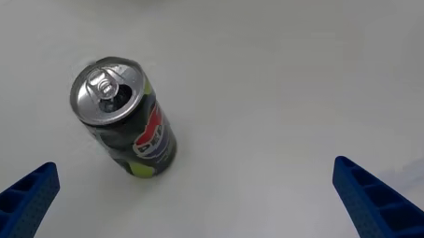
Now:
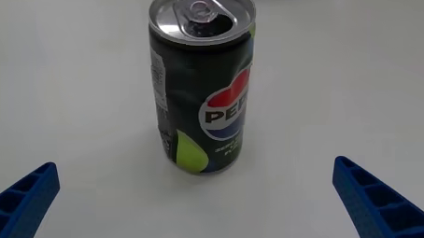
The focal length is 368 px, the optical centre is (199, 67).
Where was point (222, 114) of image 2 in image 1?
[149, 145]
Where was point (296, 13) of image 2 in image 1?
[193, 2]
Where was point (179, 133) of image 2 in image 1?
[127, 159]
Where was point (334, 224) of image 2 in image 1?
[250, 179]
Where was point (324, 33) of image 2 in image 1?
[219, 15]
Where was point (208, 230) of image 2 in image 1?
[170, 214]
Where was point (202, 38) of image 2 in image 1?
[114, 113]
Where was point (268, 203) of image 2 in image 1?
[205, 180]
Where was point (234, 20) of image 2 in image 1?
[132, 87]
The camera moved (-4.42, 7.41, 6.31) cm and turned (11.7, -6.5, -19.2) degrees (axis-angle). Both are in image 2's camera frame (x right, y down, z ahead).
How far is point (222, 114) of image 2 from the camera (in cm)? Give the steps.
Match in image 1: (149, 145)
Lens distortion: small
Corrected for the turn = (149, 145) rotated by (-11.7, 6.5, 19.2) degrees = (152, 210)
Parallax in y = 210 - 114 = 96 px
Pixels from centre = 210 - 67 = 143 px
Depth = (focal length * move down - pixels from centre * move ahead) / parallax = (368 * 7.41 - 143 * 6.31) / 96 = (2726.88 - 902.33) / 96 = 1824.55 / 96 = 19.0 cm
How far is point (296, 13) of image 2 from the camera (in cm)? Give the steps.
Match in image 1: (193, 2)
Lens distortion: small
Corrected for the turn = (193, 2) rotated by (-11.7, 6.5, 19.2) degrees = (243, 85)
Parallax in y = 85 - 13 = 72 px
Pixels from centre = 85 - 67 = 18 px
Depth = (focal length * move down - pixels from centre * move ahead) / parallax = (368 * 7.41 - 18 * 6.31) / 72 = (2726.88 - 113.58) / 72 = 2613.3 / 72 = 36.3 cm
